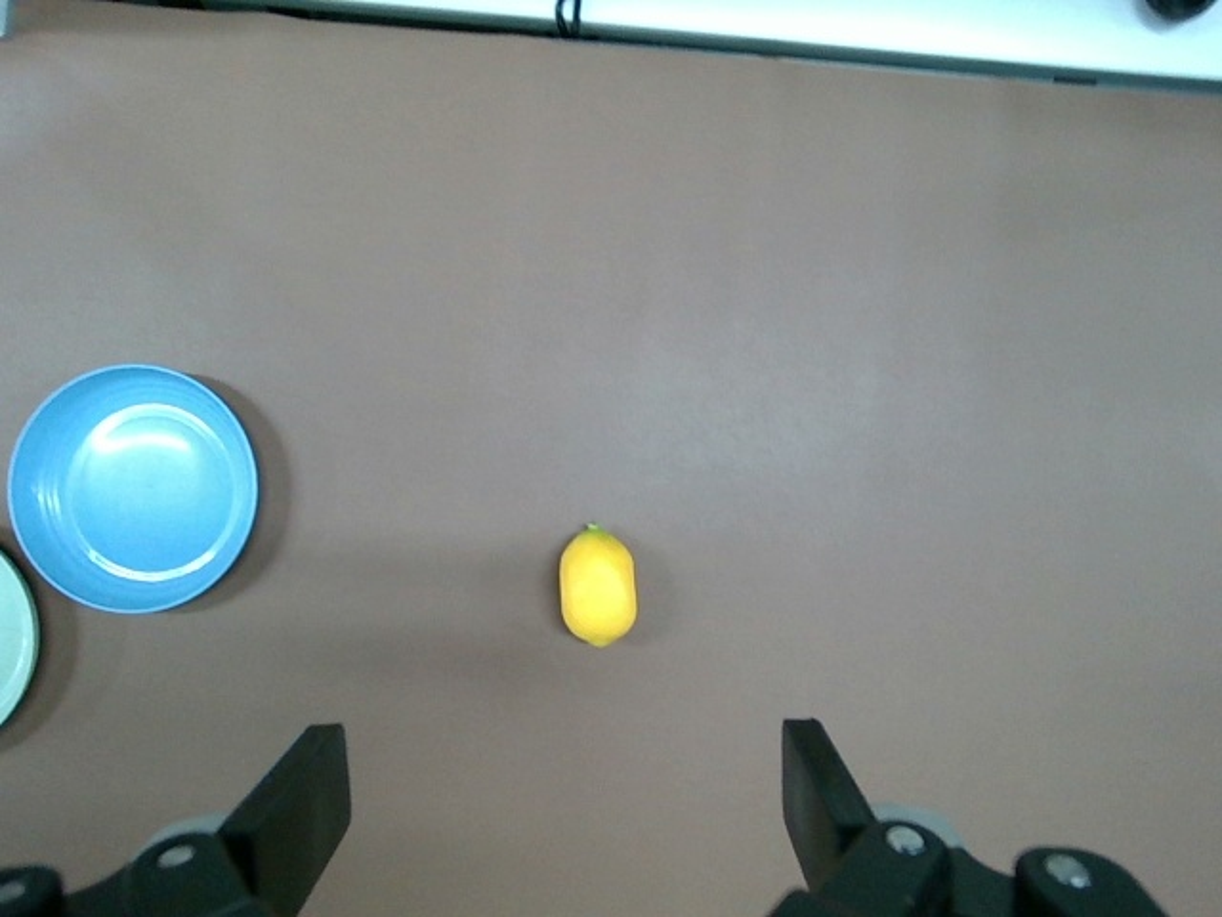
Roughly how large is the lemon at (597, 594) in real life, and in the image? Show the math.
Actual size ≈ 9.3 cm
Edge pixels: (591, 524), (602, 645)
Size in pixels = √((602 − 591)² + (645 − 524)²) = 121 px
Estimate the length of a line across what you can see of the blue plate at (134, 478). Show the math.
Actual size ≈ 19.6 cm
Edge pixels: (132, 365), (132, 612)
Size in pixels = 612 − 365 = 247 px
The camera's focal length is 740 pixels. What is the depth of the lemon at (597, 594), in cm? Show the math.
Distance = focal length × actual size ÷ size in pixels = 740 × 9.3 ÷ 121 = 56.9 cm
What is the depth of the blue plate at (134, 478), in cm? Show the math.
Distance = focal length × actual size ÷ size in pixels = 740 × 19.6 ÷ 247 = 58.7 cm
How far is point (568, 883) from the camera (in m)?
0.596
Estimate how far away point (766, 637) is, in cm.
59.9
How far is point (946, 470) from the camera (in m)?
0.601
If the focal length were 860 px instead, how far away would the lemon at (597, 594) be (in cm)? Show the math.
Distance = focal length × actual size ÷ size in pixels = 860 × 9.3 ÷ 121 = 66.1 cm
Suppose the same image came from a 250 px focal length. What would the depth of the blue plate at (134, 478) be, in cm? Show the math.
Distance = focal length × actual size ÷ size in pixels = 250 × 19.6 ÷ 247 = 19.8 cm
